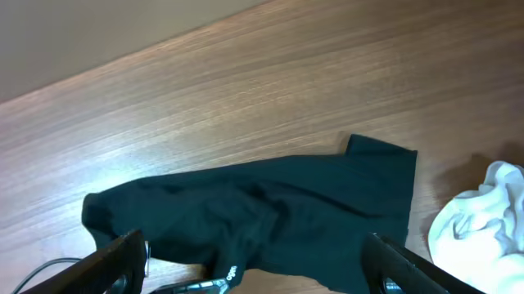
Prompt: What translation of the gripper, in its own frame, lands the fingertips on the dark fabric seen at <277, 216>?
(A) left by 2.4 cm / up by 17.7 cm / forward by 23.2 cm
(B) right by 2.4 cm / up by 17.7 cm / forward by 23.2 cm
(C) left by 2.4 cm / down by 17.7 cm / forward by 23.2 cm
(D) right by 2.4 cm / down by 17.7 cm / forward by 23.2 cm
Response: (D)

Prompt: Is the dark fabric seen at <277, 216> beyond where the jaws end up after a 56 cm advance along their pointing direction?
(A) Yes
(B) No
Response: (B)

